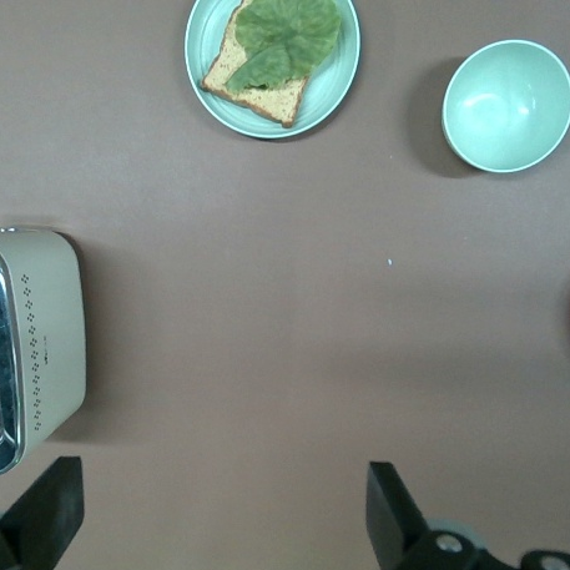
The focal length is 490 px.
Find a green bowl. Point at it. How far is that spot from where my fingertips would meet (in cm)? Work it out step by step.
Where the fingertips would meet: at (225, 487), depth ≈ 16.4 cm
Green bowl: at (508, 102), depth ≈ 54.5 cm
Ahead = object depth - fingertip depth = 54.5 - 16.4 = 38.1 cm
Right of the fingertips ≈ 29.7 cm
Down from the fingertips ≈ -29.2 cm
Straight-line distance = √(ahead² + right² + down²) = √(38.1² + 29.7² + (-29.2)²) = 56.4 cm
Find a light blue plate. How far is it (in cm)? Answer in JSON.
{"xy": [331, 81], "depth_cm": 55.6}
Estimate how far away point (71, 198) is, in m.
0.61
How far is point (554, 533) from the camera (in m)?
0.64
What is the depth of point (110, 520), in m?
0.68
